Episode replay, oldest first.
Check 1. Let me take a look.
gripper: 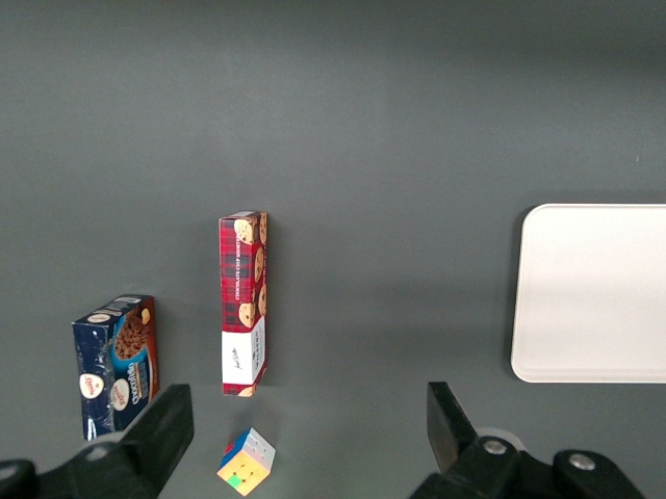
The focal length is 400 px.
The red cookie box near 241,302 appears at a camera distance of 19.5 inches.
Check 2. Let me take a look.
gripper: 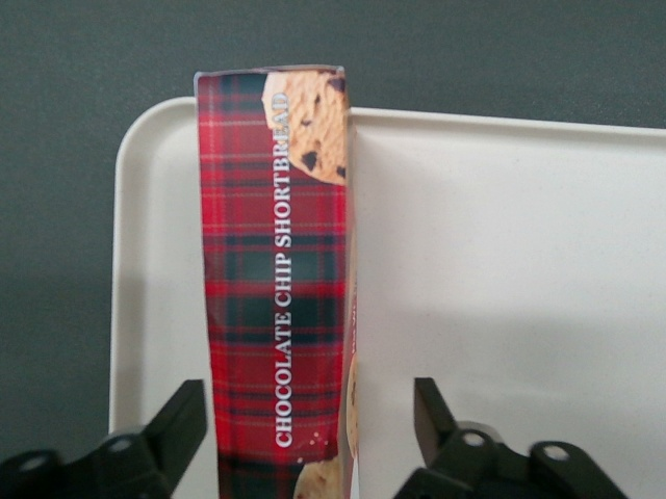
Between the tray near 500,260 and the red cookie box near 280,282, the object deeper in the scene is the tray.
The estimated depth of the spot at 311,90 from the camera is 4.0 inches.
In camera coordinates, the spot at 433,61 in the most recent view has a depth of 7.3 inches.
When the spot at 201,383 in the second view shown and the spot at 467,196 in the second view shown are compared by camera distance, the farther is the spot at 467,196 in the second view shown.
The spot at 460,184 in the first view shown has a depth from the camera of 21.9 inches.
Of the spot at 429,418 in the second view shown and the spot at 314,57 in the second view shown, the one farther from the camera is the spot at 314,57 in the second view shown.
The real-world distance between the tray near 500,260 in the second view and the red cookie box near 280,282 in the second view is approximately 4.9 inches.
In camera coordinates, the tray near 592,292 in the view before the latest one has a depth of 22.9 inches.
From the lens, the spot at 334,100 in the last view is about 4.0 inches away.
